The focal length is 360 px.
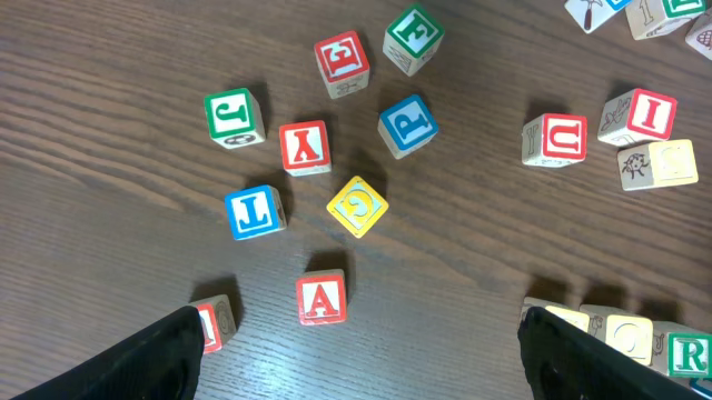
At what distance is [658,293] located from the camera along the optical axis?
26.3 cm

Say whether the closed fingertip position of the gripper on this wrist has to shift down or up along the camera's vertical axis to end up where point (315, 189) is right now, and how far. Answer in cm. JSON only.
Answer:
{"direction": "up", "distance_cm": 4.2}

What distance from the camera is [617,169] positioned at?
269mm

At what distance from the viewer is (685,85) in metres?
0.274

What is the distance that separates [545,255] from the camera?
0.866ft

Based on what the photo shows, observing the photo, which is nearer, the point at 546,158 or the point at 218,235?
the point at 546,158

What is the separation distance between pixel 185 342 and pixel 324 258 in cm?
17.4

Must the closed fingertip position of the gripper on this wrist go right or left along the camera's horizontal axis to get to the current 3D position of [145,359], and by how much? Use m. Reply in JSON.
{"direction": "left", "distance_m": 0.042}

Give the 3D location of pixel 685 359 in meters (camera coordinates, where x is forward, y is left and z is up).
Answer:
(0.231, -0.211, -0.102)

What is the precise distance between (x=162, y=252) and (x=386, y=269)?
0.162 m

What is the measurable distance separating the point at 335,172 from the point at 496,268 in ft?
0.449

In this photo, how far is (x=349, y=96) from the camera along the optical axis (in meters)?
0.270

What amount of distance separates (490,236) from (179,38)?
27.5cm

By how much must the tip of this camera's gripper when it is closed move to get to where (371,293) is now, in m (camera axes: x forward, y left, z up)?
(0.165, -0.010, -0.033)

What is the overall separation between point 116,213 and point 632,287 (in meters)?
0.382

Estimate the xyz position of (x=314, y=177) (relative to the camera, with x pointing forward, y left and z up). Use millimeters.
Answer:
(265, 33, 17)

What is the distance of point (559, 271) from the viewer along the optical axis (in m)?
0.263

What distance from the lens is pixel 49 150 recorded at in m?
0.263

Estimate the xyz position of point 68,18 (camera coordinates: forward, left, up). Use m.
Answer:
(0.270, 0.220, 0.138)

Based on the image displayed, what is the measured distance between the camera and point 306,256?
0.261 metres

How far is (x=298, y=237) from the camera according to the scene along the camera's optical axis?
262mm

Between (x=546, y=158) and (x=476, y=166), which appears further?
(x=476, y=166)

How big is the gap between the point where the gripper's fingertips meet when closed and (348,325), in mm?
173

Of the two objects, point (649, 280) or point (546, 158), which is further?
point (649, 280)

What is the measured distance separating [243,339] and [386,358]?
0.103 meters
